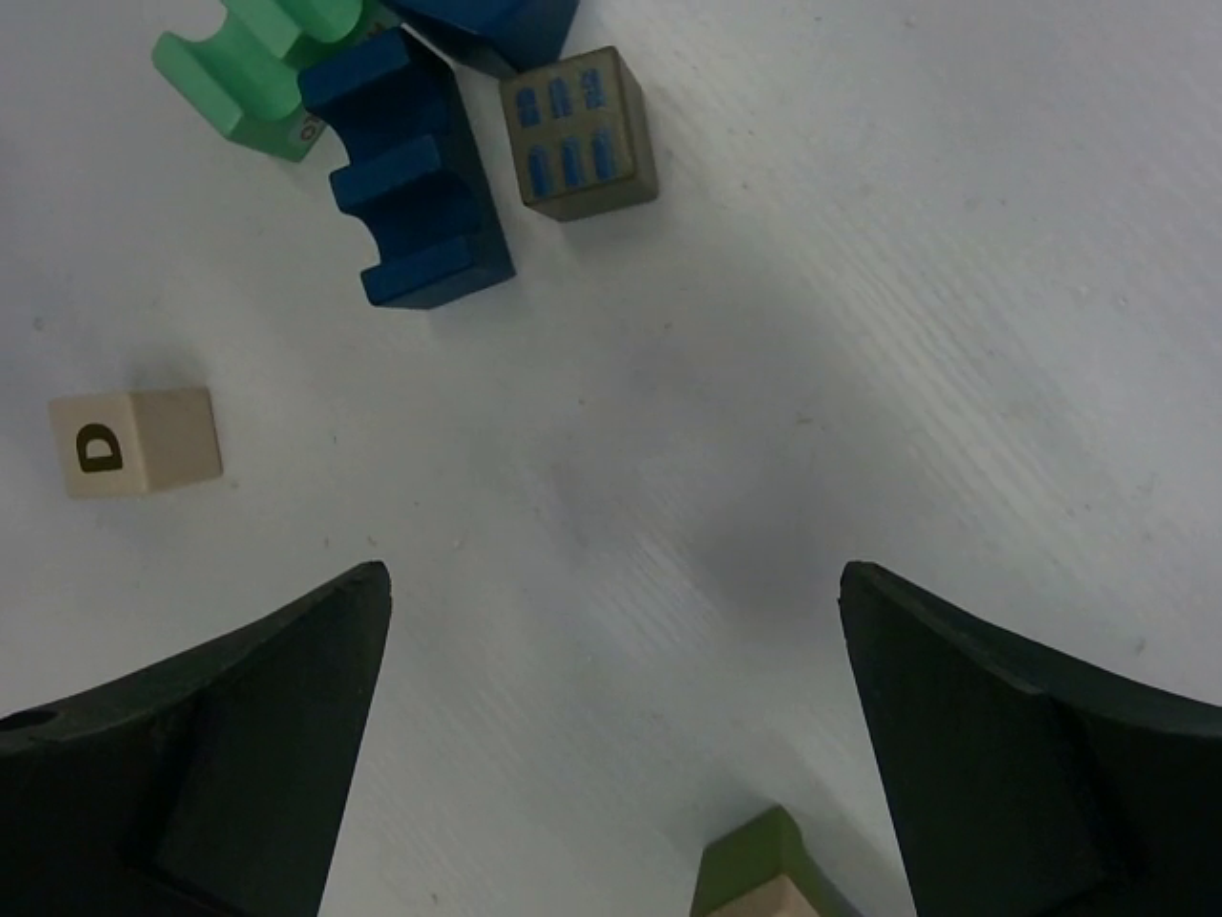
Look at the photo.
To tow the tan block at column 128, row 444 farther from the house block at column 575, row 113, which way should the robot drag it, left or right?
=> left
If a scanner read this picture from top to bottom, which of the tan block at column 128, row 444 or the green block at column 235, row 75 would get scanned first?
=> the green block
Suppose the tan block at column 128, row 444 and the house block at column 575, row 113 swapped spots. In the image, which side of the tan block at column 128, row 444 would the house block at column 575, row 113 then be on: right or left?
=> left
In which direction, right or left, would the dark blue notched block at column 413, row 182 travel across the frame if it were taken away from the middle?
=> left
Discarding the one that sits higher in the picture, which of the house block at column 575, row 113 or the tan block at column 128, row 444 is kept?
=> the tan block
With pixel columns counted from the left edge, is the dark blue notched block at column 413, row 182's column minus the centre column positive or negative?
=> negative
